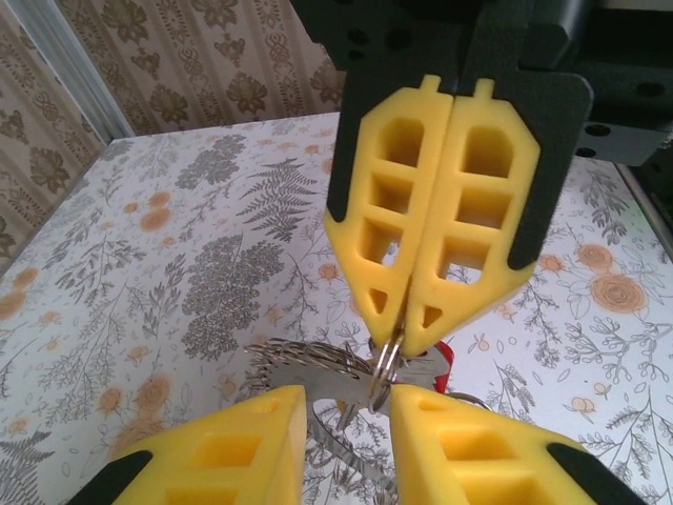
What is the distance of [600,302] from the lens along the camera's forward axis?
0.329 m

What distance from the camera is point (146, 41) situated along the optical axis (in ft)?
2.016

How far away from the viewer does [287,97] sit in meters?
0.661

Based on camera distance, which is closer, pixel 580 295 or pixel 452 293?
pixel 452 293

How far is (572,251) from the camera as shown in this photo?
0.367 m

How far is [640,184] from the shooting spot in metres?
0.404

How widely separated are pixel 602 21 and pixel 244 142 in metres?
0.554

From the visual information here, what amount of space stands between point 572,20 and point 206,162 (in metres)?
0.559

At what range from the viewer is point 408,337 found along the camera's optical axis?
103 millimetres

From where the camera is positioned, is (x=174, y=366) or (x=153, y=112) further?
(x=153, y=112)

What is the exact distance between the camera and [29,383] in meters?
0.375

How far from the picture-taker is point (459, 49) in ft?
0.293

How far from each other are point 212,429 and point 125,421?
0.321m

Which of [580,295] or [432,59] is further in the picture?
[580,295]

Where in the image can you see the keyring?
(305, 352)

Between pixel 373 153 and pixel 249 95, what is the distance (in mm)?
632

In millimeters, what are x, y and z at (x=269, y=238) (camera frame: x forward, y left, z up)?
(452, 77, 16)

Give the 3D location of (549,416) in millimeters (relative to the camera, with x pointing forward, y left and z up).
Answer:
(279, -144, -112)
